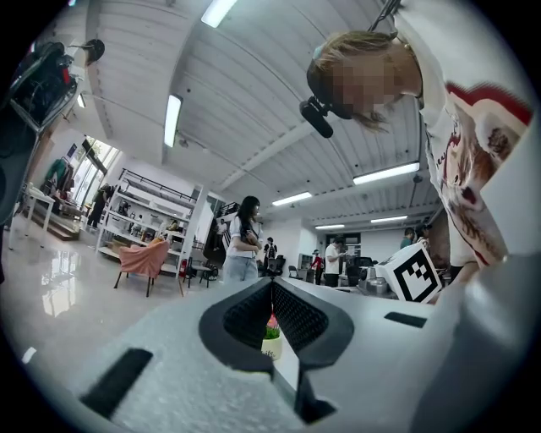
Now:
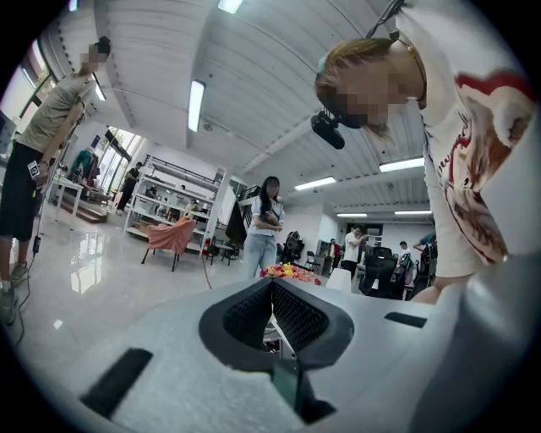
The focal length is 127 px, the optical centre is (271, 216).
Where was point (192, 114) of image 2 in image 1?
[168, 129]
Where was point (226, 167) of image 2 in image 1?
[203, 184]
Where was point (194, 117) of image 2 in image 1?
[170, 133]
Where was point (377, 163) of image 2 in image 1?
[351, 176]
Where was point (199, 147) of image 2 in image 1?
[174, 163]
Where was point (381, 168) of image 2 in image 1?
[355, 181]
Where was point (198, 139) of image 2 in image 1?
[174, 155]
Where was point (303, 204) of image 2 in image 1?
[282, 218]
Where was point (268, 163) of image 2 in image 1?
[245, 180]
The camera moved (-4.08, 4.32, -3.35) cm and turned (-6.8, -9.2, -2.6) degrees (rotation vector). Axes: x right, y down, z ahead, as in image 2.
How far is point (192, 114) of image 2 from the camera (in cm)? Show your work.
Match in image 1: (168, 129)
Lens distortion: too large to triangulate
Estimated depth ≈ 160.3 cm
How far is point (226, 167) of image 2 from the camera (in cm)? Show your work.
Match in image 1: (203, 184)
Lens distortion: too large to triangulate
Estimated depth ≈ 372.9 cm
